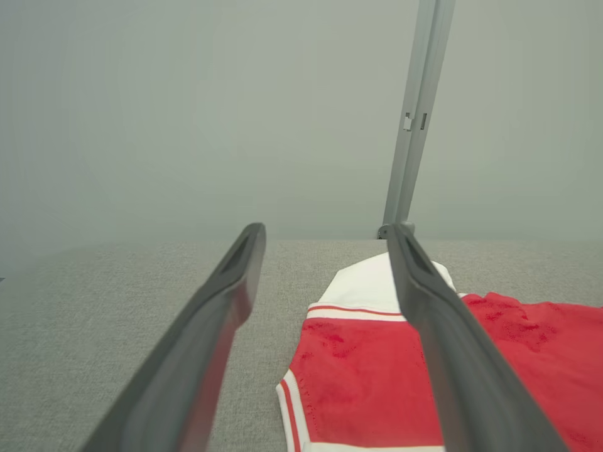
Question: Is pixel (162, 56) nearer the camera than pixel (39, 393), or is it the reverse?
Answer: Pixel (39, 393).

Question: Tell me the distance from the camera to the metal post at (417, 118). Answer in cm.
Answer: 62.6 centimeters.

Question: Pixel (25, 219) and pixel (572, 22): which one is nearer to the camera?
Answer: Pixel (572, 22).

